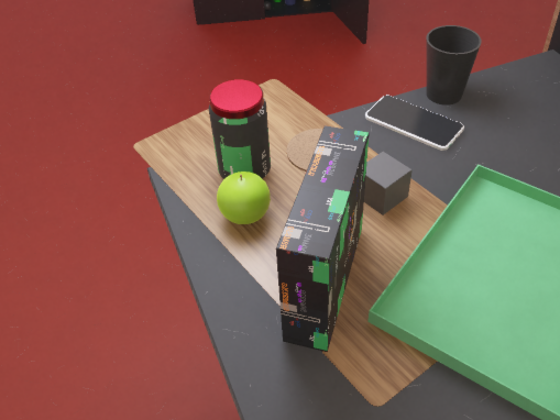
Q: How far is the box at (321, 238) from me, looking through this camera in cm?
A: About 61.6 cm
Q: Tell me the distance from the camera to the block at (386, 183). In cm, please.
A: About 83.2 cm
Q: Does the camera see the point at (461, 293) at a greater distance than the cup at (449, 66)?
A: No
Q: How far is it from the point at (228, 86) over to the phone at (415, 122) in cm?
A: About 31.7 cm
Q: how far away is the phone at (415, 122) from the camera in this shot
In cm, please.
A: About 98.8 cm
Q: please estimate depth for the point at (436, 315)
In cm, please.
A: About 74.7 cm
Q: quick check: the point at (332, 72) or the point at (228, 86) closer to cam?
A: The point at (228, 86)
Q: depth check: the point at (245, 170) beyond the point at (185, 68)?
A: No
